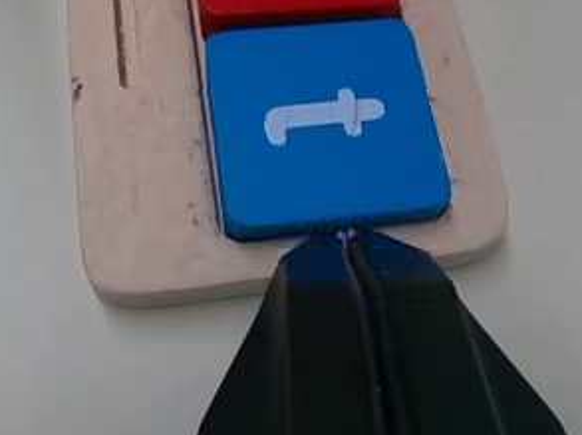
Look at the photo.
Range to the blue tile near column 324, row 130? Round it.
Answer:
about 12 centimeters
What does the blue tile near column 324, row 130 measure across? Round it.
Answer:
about 3 centimeters
